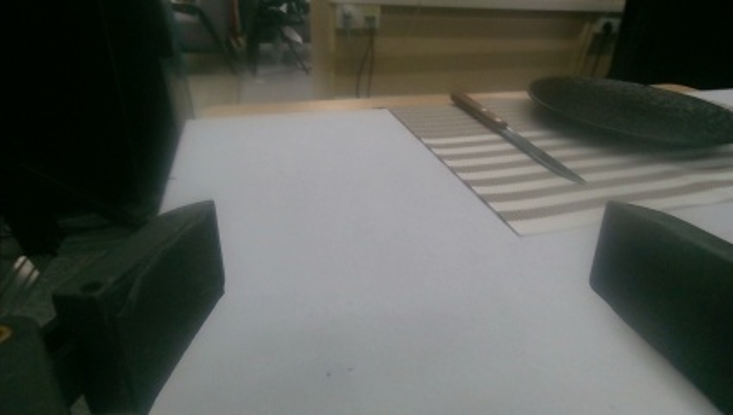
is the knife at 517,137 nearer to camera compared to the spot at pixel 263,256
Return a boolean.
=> false
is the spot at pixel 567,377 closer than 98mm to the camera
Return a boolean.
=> false
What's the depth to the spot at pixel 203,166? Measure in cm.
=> 29.5cm from the camera.
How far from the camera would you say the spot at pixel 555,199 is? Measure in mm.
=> Roughly 276mm.
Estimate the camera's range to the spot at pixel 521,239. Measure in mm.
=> Approximately 233mm.
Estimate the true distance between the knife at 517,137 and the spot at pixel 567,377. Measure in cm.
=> ~25.9cm
